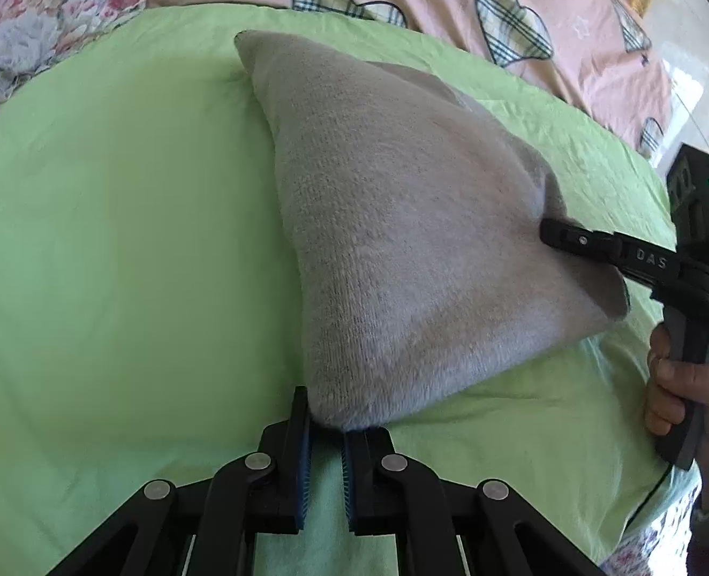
please estimate depth for the green sheet at (91, 253)
A rough figure will do.
Answer: about 120 mm
Locate the grey knit garment and estimate the distance from the camera (millimeters).
Answer: (401, 233), 124 mm
